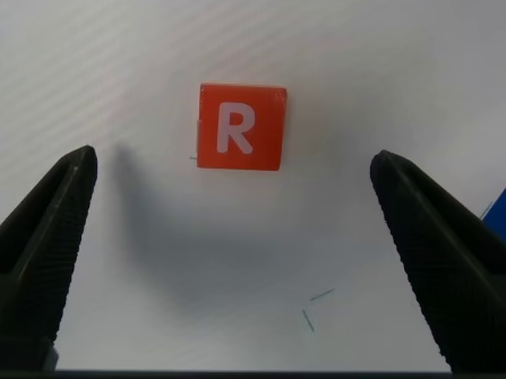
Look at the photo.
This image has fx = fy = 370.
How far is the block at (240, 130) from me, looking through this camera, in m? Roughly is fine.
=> 0.13 m
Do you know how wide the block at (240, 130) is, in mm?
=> 29 mm
